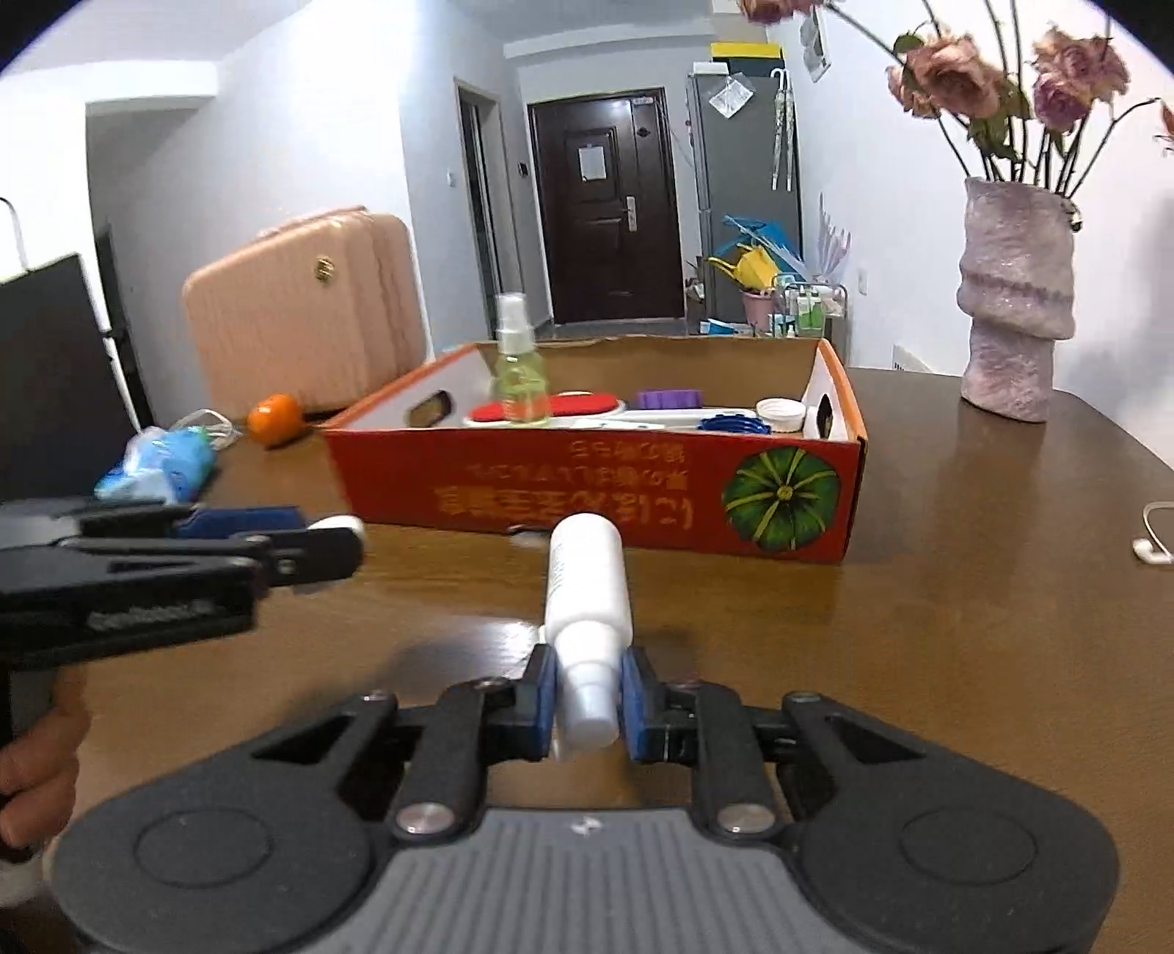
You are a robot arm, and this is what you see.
(1) Tell me the coordinates of the blue packet in the camera's frame of reference, where the axes are x right, y down, z forward, in cm.
Solution: (-41.3, -6.2, 41.5)
